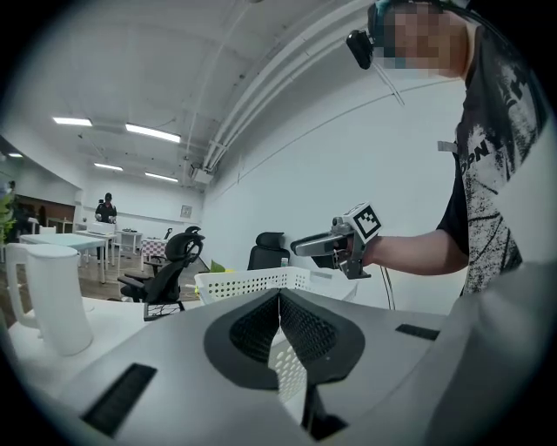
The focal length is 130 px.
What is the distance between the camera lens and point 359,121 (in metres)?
0.776

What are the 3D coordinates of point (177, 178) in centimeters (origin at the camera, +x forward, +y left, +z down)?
(443.3, 407.7, -187.9)

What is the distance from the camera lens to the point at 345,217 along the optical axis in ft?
0.848

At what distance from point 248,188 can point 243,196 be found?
7.35 inches

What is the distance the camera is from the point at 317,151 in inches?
42.66

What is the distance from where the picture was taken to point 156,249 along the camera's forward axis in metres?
2.501

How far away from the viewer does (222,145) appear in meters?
2.181

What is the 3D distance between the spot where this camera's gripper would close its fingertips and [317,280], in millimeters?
356

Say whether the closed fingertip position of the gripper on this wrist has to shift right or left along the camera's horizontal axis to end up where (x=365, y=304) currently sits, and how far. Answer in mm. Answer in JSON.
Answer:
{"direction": "right", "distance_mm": 530}

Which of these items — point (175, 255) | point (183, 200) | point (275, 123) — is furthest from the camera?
point (183, 200)

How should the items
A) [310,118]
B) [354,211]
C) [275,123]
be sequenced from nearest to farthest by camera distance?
[354,211], [310,118], [275,123]

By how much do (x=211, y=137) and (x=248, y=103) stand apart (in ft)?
5.269

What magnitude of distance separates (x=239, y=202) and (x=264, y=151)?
942 millimetres

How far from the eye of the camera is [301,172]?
3.958 ft

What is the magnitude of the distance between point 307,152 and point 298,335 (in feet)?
4.470

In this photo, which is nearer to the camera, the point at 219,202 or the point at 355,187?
the point at 355,187

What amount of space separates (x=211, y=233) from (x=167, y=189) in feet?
10.983

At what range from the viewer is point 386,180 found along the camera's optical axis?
25.65 inches

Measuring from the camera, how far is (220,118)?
236.7 centimetres

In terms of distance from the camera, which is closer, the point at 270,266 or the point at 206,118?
the point at 270,266

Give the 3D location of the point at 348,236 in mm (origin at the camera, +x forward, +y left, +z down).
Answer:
(247, -142, 25)

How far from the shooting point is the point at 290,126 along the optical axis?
1.420 m

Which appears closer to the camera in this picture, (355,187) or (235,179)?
(355,187)

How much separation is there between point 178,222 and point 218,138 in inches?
178.59

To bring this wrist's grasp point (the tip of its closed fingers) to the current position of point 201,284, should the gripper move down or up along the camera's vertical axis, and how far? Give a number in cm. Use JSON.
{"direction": "down", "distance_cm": 6.1}

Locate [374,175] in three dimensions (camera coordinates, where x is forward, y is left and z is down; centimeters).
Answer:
(71.0, -62.1, -31.5)

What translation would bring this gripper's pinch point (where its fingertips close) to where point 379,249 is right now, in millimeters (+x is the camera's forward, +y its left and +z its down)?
(134, -214, 2)
